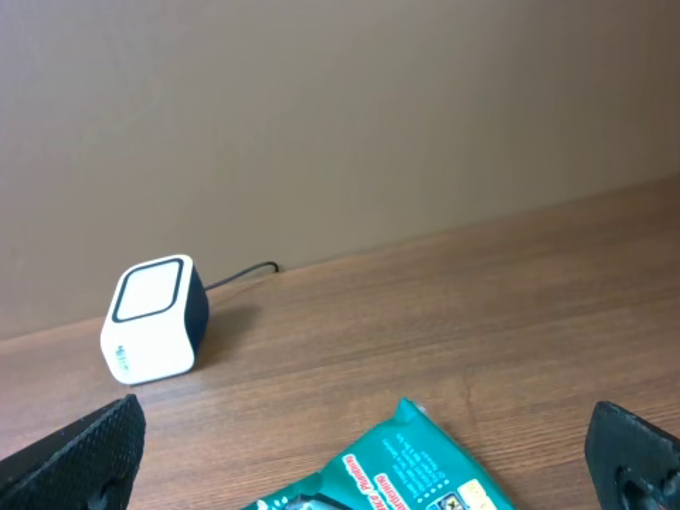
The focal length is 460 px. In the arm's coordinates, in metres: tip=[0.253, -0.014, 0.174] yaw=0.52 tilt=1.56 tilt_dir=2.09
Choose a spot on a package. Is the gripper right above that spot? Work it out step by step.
Package: at (403, 469)
Spot straight below the gripper: below the image
Gap right in the image ~ -0.014 m
Gap up in the image ~ 0.118 m
Image right, in the arm's axes = (cos(yaw), sin(yaw)) = (cos(0.52), sin(0.52)) = (0.868, 0.497)
Image up, in the arm's axes = (-sin(yaw), cos(yaw)) = (-0.497, 0.868)
Move = gap right * image right + gap up * image up = -0.014 * (0.868, 0.497) + 0.118 * (-0.497, 0.868) = (-0.071, 0.095) m
New position = tip + move = (0.253, -0.014) + (-0.071, 0.095) = (0.182, 0.081) m
Distance to move = sqrt((-0.071)**2 + 0.095**2) = 0.119 m
Lined up (within 0.02 m)? 0.119 >= 0.02, so no
